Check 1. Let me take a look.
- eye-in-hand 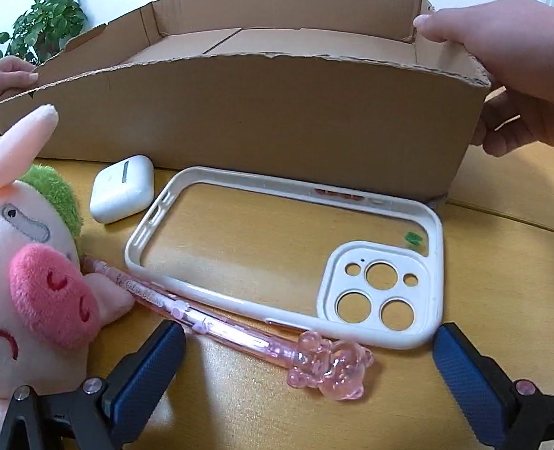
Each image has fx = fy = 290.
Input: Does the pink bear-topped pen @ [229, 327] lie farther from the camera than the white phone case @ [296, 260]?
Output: no
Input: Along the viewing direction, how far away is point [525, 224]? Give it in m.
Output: about 0.136m
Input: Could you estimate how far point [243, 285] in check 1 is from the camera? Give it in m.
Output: about 0.130m
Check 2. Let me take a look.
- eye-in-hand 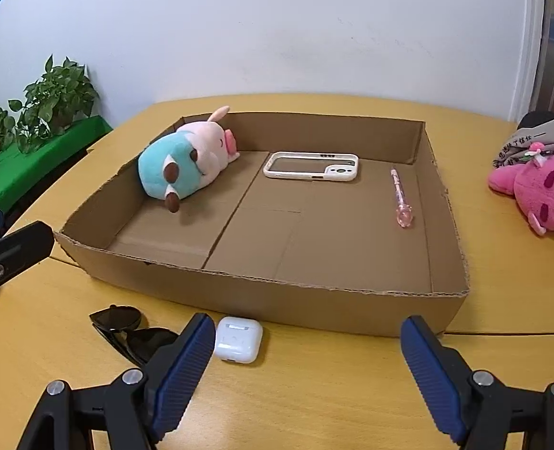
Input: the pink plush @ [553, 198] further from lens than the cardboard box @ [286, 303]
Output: yes
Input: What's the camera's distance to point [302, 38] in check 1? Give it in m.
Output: about 0.336m
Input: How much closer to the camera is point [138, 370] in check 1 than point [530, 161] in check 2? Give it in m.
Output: 0.240m
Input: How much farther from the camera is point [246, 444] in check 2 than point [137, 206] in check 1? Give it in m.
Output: 0.027m
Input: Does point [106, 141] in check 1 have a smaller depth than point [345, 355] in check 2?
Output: yes
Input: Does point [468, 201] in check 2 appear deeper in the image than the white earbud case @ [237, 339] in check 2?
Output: yes
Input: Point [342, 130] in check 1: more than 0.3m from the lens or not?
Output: no
